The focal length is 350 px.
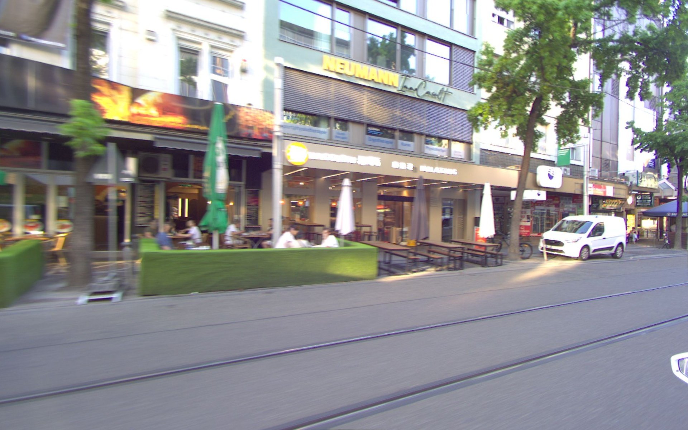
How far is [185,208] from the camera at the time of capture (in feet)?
86.3

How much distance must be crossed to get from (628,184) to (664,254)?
728 cm

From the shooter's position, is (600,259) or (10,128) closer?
(10,128)

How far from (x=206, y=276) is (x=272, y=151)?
4.28 metres

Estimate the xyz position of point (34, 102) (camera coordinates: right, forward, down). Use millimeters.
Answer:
(-7344, 8307, -2610)

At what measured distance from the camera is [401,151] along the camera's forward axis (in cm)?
1624

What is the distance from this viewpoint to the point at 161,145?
36.1ft

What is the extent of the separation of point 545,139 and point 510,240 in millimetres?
11665

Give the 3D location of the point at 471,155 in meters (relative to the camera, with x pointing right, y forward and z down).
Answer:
(6.59, 18.64, -3.17)

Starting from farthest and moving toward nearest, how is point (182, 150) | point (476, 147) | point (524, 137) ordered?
point (476, 147), point (524, 137), point (182, 150)

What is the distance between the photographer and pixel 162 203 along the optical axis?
11.9 metres

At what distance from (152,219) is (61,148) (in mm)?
3377

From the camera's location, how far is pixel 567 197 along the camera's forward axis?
23.5 metres

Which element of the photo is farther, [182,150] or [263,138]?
[182,150]

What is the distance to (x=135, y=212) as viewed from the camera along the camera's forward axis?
11.1m

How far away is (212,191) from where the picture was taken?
28.7 feet

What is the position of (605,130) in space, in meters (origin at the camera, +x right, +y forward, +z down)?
(18.88, 25.79, -6.13)

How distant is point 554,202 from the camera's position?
22.8m

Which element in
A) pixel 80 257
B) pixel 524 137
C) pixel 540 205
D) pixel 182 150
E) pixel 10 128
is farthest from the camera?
pixel 540 205

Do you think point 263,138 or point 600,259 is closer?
point 263,138

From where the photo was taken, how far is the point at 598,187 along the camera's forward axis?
2058cm

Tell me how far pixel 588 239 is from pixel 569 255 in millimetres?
1033

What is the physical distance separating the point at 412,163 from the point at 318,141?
161 inches
